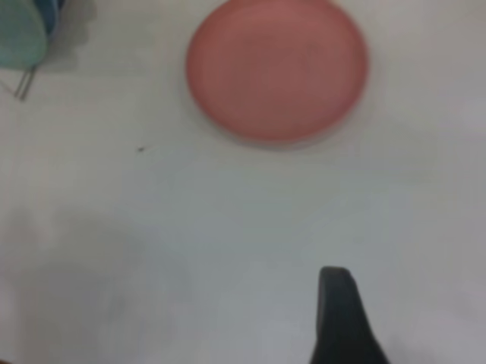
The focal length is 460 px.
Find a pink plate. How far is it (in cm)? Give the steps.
Position in the image: (276, 70)
Endpoints: (186, 71), (367, 71)
Size in pixels = 367 - 186 = 181 px
Real size ≈ 19.8 cm
Distance = focal length × real size / size in pixels = 460 × 19.8 / 181 = 50.3 cm
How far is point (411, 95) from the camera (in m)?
0.489
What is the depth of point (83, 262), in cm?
46.8
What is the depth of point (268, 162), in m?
0.482
